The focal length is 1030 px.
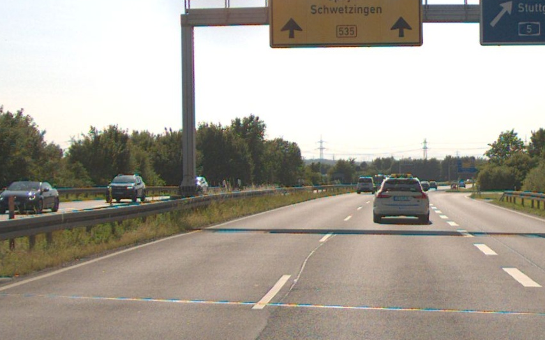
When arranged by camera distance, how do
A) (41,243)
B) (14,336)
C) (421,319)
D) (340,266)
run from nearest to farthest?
(14,336) < (421,319) < (340,266) < (41,243)

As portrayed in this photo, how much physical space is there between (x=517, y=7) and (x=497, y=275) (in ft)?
67.7

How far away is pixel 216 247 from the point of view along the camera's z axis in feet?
71.1

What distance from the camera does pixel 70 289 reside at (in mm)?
14220

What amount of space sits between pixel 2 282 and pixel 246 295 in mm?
3691

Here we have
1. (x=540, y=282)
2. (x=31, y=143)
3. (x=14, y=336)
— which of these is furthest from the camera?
(x=31, y=143)

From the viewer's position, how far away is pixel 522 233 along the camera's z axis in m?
27.4

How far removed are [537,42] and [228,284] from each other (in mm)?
22785

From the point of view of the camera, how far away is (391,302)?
12.7 m

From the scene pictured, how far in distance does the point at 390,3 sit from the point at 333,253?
663 inches

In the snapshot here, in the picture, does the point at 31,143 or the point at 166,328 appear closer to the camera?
the point at 166,328

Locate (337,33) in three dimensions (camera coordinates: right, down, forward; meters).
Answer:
(2.21, -4.45, 35.33)

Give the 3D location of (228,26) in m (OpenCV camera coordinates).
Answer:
(-1.49, -4.75, 36.19)

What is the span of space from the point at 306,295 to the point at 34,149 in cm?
6075

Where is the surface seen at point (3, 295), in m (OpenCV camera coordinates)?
(-3.39, 1.52, 13.70)

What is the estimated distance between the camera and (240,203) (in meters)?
43.5

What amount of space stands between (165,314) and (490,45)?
25.2 metres

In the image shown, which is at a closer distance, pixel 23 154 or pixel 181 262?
pixel 181 262

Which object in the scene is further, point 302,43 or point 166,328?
point 302,43

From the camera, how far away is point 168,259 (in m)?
18.9

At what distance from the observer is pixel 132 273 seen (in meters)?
16.4

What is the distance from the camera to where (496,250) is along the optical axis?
21.2 metres

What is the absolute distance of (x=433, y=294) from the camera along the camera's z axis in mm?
13431
